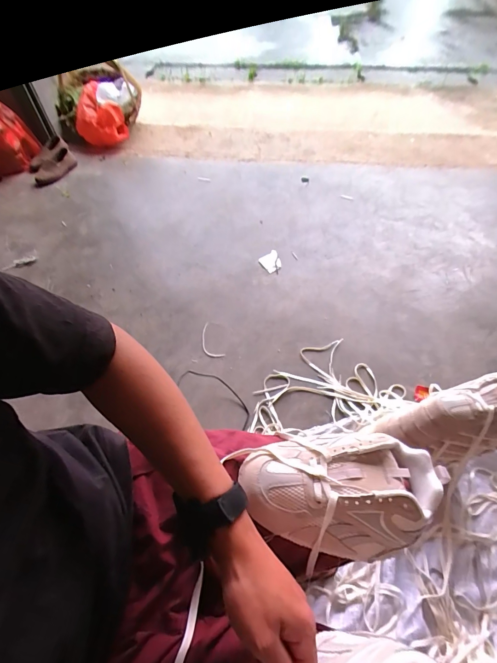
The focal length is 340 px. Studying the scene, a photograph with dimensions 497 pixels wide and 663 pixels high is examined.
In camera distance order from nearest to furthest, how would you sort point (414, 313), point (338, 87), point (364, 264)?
point (414, 313) → point (364, 264) → point (338, 87)

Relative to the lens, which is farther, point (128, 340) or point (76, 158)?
point (76, 158)

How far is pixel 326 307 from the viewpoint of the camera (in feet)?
3.862

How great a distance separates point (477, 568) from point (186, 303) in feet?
3.493

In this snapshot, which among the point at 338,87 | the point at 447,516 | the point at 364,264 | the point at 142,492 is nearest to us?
the point at 142,492

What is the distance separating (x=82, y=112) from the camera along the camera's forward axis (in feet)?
4.507

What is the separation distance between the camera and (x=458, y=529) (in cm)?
78.4

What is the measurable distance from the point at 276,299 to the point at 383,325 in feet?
1.242

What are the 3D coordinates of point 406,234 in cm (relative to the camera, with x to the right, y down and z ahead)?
(63.4, -39.1, 134.7)

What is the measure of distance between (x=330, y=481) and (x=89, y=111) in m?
1.629

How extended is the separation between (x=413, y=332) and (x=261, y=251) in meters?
0.618

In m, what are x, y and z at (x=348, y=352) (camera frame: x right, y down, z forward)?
(0.324, 0.068, 1.086)

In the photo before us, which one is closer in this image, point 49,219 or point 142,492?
point 142,492

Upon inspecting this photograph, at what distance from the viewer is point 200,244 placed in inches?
51.49

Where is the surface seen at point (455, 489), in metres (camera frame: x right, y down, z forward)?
(0.509, 0.389, 0.825)

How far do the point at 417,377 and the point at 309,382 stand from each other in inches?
12.77

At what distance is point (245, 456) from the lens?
0.447 m

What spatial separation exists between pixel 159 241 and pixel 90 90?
655 millimetres

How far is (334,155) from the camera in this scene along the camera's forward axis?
71.71 inches

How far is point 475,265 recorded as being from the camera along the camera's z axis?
1.247m

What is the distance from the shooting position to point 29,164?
1.358m

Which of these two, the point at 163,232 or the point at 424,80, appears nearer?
the point at 163,232

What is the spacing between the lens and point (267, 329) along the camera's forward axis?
44.20 inches
